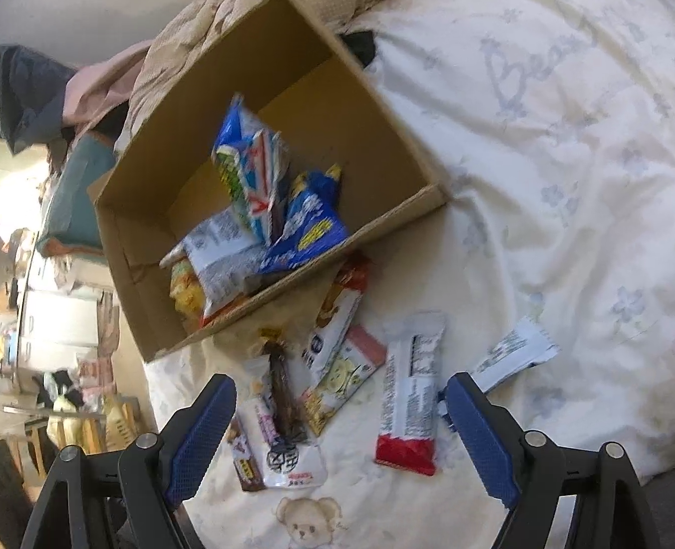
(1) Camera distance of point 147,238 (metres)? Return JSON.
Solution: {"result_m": 0.295}
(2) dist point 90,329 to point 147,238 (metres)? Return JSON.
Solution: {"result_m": 2.618}
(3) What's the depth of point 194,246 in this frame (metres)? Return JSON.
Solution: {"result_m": 0.207}
